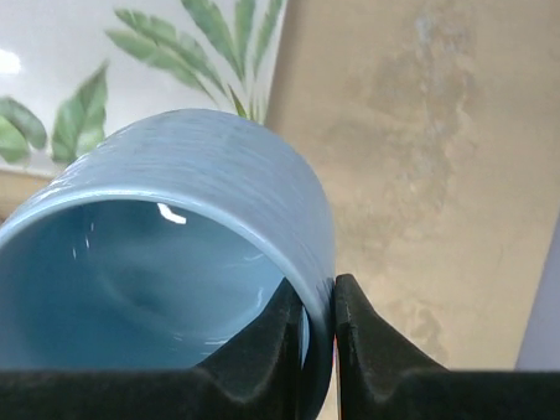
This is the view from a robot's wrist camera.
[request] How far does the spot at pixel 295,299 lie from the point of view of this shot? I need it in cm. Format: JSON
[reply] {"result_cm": 12.0}
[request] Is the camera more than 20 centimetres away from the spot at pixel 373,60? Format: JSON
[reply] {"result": true}
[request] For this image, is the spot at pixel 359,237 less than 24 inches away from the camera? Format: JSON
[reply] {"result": true}
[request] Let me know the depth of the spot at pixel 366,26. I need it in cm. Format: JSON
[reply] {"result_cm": 33.8}
